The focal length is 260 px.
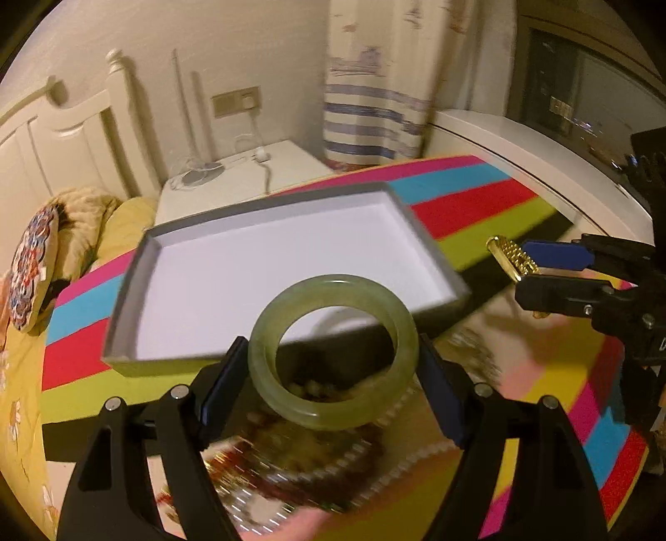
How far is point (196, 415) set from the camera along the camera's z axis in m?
0.065

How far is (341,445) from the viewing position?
0.412 ft

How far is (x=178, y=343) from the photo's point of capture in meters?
0.181

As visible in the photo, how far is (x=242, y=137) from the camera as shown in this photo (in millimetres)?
806

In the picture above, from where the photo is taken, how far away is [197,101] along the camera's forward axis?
630 mm

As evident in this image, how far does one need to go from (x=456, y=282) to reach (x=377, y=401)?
12.8 cm

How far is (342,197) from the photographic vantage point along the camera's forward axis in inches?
11.08

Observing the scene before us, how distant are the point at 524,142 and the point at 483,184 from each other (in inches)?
8.10

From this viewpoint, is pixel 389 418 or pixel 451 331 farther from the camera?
pixel 451 331

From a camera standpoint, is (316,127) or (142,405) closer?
(142,405)

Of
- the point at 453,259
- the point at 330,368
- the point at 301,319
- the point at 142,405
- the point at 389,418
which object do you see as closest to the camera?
the point at 142,405

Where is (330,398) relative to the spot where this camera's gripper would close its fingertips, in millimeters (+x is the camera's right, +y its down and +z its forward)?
(-1, 43, 18)

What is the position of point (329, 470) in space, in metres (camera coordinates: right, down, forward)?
(-0.001, 0.111, 0.114)

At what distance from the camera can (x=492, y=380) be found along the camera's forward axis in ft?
0.495

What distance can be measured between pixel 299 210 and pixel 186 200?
53.2 cm

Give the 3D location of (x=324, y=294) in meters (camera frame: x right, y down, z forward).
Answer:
(-0.004, 0.010, 0.132)

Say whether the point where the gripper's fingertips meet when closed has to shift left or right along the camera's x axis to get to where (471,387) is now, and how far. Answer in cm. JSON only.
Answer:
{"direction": "right", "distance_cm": 4.8}

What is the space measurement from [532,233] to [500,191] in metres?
0.108

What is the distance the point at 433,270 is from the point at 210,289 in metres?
0.199

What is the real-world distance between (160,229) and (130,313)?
10.9 centimetres

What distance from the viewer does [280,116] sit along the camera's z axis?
2.653 ft

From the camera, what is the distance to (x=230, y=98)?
68.1 cm

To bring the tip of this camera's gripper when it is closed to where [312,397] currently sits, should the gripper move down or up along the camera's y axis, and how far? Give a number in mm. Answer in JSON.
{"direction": "down", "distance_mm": 43}

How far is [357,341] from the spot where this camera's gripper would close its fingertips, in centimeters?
4.8

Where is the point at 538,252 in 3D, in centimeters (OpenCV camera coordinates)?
(13.9, -1.5, 13.1)

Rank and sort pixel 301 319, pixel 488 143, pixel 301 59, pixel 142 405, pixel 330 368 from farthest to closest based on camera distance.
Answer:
pixel 301 59
pixel 488 143
pixel 301 319
pixel 330 368
pixel 142 405

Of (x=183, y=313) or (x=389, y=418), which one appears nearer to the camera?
(x=389, y=418)
